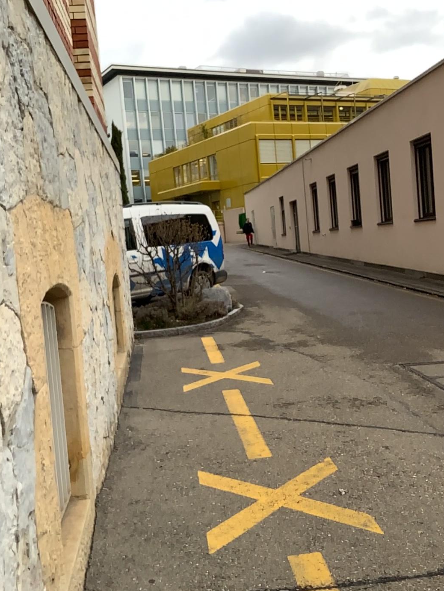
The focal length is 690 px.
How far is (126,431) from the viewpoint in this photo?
482 centimetres

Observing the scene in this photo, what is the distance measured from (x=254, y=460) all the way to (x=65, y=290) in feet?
5.54

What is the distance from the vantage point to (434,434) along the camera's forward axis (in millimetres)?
4390

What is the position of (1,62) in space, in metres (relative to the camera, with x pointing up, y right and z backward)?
(0.70, -0.66, -2.05)

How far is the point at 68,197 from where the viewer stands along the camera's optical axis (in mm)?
3461

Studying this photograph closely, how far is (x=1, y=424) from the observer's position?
1.78 metres

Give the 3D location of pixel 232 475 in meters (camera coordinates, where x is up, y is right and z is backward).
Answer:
(-1.02, 0.06, -3.92)

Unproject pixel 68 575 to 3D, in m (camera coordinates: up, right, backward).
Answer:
(-0.91, -0.50, -2.30)

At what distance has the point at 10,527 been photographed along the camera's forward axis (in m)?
1.75

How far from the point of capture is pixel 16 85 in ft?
7.42

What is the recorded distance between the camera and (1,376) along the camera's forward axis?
1814 millimetres

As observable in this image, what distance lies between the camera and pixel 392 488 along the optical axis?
141 inches

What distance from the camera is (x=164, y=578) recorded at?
2863 millimetres

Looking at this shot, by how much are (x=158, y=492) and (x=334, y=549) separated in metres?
1.12

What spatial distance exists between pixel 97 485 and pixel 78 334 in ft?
3.18
